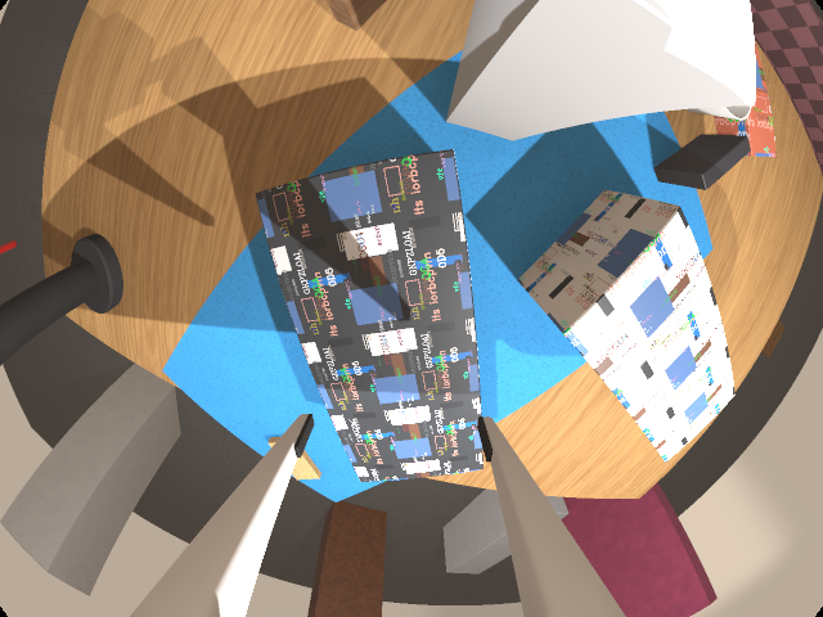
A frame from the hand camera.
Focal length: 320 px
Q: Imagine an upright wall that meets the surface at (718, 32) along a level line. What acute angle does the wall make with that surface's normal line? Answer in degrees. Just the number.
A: 0
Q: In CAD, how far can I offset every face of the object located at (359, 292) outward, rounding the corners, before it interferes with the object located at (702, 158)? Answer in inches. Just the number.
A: 7.5
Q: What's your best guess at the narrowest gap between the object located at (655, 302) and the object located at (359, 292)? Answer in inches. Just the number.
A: 1.9
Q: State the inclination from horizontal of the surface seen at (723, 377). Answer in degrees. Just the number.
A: 0
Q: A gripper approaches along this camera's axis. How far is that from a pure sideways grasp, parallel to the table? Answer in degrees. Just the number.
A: 66
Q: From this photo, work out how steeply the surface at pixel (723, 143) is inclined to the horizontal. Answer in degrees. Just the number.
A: 90
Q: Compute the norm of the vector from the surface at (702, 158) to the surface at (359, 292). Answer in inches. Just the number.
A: 11.1
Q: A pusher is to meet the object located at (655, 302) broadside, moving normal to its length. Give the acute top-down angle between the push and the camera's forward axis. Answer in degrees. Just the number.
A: 42
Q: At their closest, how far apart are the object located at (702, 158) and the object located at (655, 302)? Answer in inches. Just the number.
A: 2.1
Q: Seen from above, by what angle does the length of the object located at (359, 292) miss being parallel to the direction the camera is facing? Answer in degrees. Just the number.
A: 9
